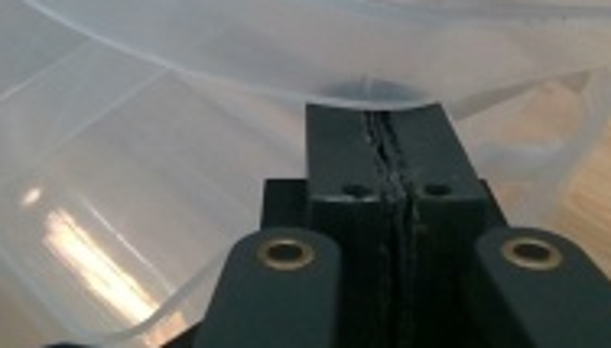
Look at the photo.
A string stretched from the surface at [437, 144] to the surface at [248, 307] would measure 46 mm.
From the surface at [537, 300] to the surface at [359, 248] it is 25 mm.
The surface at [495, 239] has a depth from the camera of 80 mm.
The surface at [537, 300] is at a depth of 69 mm.
